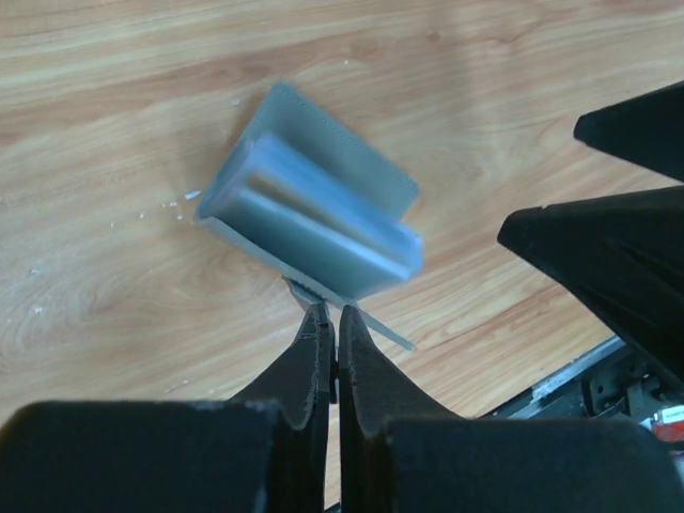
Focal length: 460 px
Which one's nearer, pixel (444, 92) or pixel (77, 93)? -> pixel (77, 93)
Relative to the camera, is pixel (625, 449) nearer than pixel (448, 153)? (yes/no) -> yes
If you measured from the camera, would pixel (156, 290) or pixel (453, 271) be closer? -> pixel (156, 290)
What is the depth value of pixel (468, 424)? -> ~0.032 m
